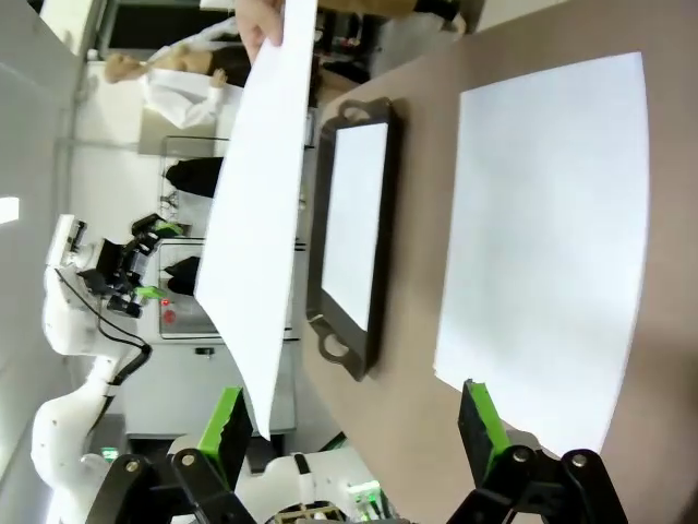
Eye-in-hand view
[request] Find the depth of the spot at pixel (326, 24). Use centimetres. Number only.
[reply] 242.2
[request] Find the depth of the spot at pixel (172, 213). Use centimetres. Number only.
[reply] 395.2
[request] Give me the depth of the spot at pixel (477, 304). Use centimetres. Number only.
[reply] 35.3
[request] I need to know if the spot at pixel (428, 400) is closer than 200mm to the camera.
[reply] No
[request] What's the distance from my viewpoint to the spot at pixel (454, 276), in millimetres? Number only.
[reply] 387
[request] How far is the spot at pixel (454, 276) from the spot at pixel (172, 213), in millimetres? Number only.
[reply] 4162
